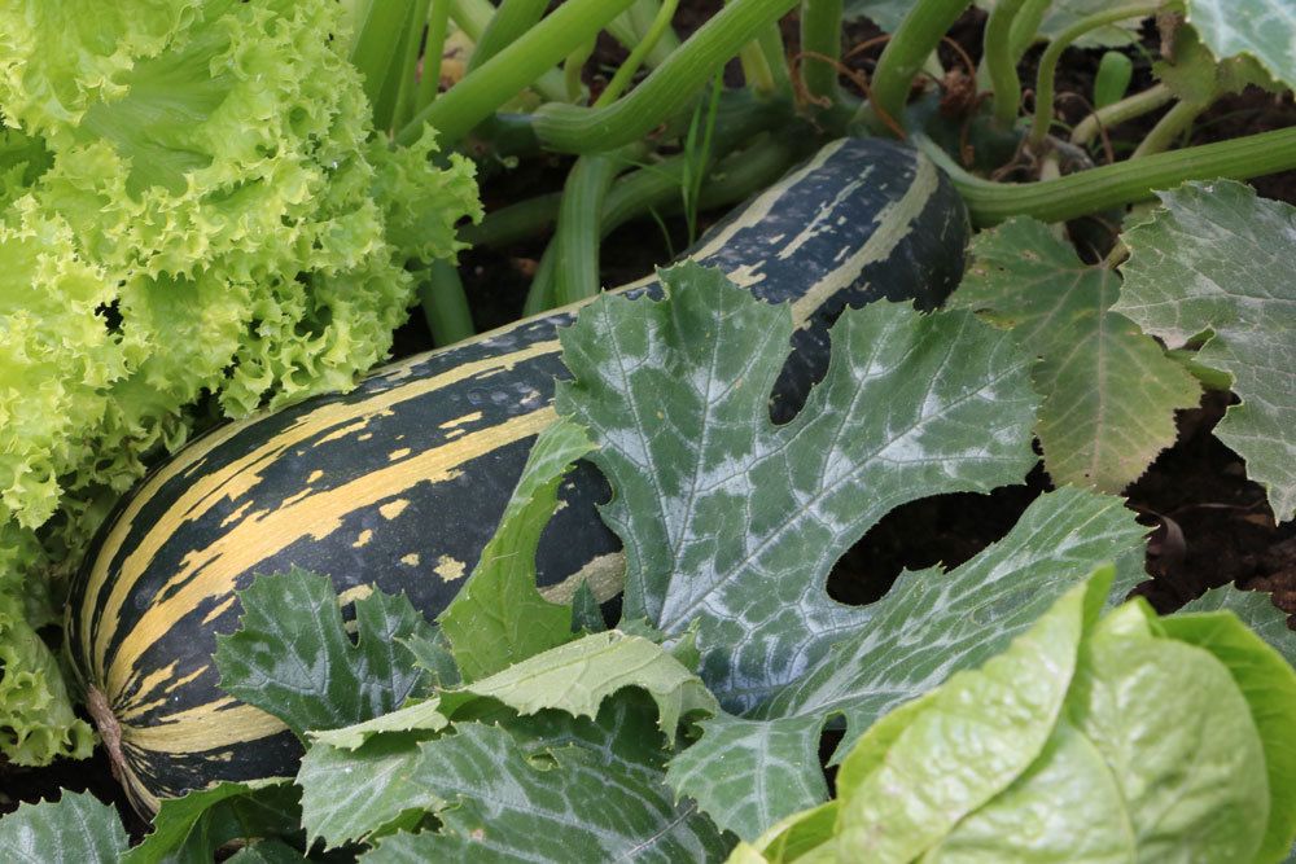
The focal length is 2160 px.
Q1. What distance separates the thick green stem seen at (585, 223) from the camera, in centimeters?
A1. 95.1 centimeters.

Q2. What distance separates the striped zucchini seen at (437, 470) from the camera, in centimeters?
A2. 78.2 centimeters.

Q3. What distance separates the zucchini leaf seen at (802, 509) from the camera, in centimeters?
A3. 78.2 centimeters.

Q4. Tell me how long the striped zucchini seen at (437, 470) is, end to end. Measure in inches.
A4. 14.2 inches.

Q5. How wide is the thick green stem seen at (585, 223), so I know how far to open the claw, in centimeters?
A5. 2.0 centimeters.

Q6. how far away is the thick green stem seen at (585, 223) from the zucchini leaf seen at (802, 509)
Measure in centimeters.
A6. 22.4 centimeters.

